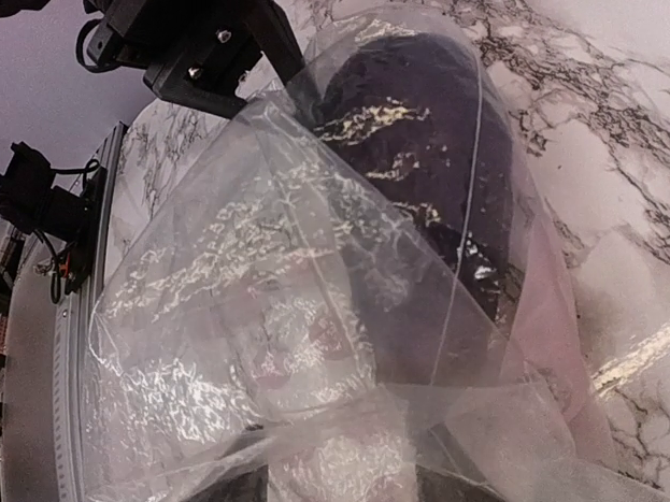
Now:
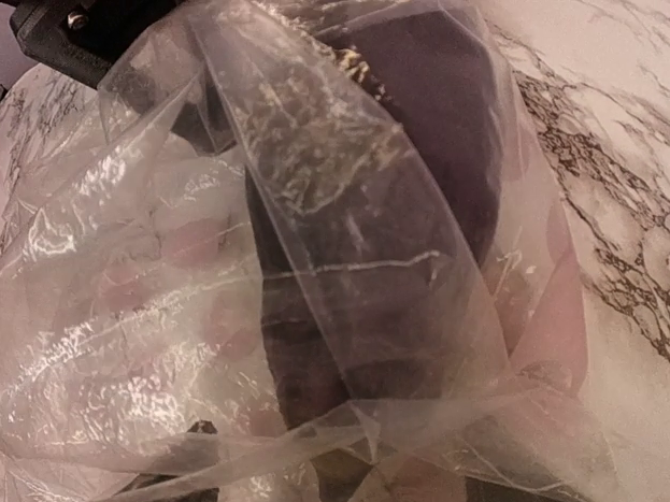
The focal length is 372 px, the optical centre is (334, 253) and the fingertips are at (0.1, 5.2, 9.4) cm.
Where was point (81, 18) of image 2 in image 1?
[198, 70]
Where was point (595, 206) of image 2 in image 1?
[644, 172]
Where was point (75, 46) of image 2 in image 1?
[199, 90]
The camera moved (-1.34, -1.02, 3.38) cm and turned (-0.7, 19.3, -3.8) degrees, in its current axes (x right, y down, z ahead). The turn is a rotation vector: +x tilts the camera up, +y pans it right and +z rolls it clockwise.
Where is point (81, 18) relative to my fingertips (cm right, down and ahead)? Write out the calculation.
Same point in image 1: (198, 70)
Lens distortion: too large to triangulate
Depth ≈ 7.7 cm
Right of the camera ≈ -7.5 cm
Down from the camera ≈ -7.0 cm
Offset = (right, down, depth) - fingertips = (-7.5, -7.0, 7.7) - (0.1, 5.2, 9.4) = (-7.6, -12.2, -1.7) cm
Would closing now pinch that exact spot? no
